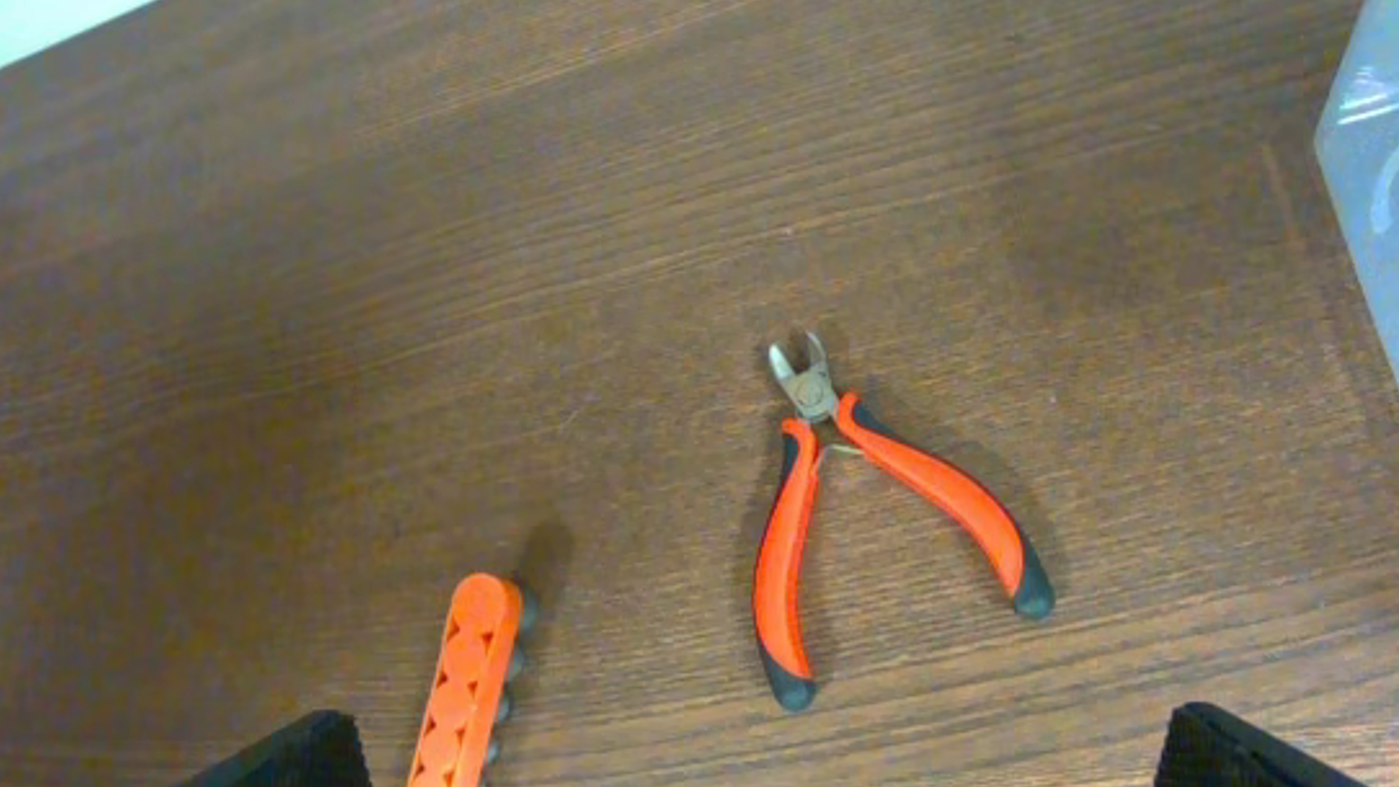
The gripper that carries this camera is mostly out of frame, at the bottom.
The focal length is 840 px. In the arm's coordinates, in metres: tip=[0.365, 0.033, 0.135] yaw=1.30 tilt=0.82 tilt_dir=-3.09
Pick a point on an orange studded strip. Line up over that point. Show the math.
Orange studded strip: pixel (460, 749)
Where the gripper would land: (932, 739)
Error right in the image ~ -0.134 m
Error up in the image ~ -0.005 m
Image right, in the arm's axes = (cos(yaw), sin(yaw)) = (cos(1.30), sin(1.30)) = (0.267, 0.964)
Image up, in the arm's axes = (-sin(yaw), cos(yaw)) = (-0.964, 0.267)
Move = error right * image right + error up * image up = -0.134 * (0.267, 0.964) + (-0.005) * (-0.964, 0.267) = (-0.031, -0.131) m
Goal = tip + move = (0.365, 0.033) + (-0.031, -0.131) = (0.334, -0.098) m
Distance to move = sqrt((-0.031)**2 + (-0.131)**2) = 0.135 m
Lined up already (within 0.02 m)? 0.135 >= 0.02, so no
